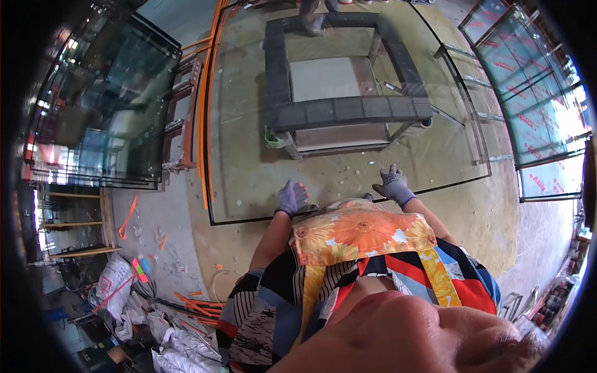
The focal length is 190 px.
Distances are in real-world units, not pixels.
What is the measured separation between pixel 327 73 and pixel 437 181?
3.696 ft

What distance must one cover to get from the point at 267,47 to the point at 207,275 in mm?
1715

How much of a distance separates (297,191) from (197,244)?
131.2 cm

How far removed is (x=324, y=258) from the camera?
222 mm

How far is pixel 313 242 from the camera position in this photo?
245mm

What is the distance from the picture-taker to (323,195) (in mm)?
1344

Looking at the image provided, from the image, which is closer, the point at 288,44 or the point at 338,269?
the point at 338,269

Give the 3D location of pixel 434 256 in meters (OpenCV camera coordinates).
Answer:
(0.160, 0.091, 0.187)

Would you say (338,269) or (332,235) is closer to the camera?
(338,269)

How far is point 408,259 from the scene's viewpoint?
0.669ft

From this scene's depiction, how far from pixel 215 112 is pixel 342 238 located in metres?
1.671

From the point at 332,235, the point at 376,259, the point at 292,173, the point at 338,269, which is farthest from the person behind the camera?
the point at 292,173

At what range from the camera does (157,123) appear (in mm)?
1422

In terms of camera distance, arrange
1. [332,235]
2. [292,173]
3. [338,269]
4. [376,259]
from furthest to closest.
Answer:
[292,173] > [332,235] > [338,269] > [376,259]

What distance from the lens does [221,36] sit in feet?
4.988

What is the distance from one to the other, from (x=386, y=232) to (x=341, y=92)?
3.668 ft

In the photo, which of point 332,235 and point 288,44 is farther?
point 288,44

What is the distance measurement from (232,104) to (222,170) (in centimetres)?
58.8

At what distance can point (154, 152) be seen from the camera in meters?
1.469

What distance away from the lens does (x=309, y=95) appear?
3.803 feet

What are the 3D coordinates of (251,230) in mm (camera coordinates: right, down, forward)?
(-429, 365, 1420)

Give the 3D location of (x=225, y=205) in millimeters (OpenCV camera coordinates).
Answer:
(-649, 173, 1437)

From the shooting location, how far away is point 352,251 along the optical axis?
0.726ft
